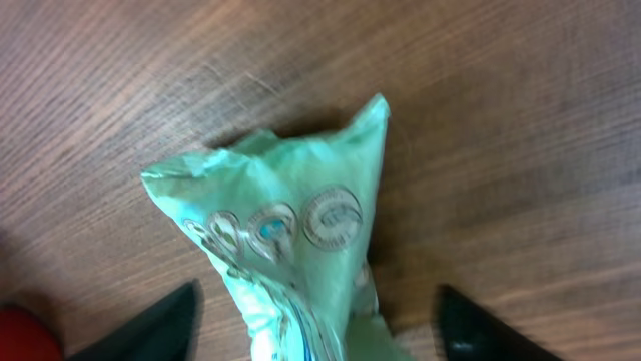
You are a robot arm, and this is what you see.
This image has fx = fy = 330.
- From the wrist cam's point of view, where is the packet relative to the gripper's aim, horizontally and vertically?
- left by 1.4 cm; up by 2.6 cm
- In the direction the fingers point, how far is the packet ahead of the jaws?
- 1.2 cm
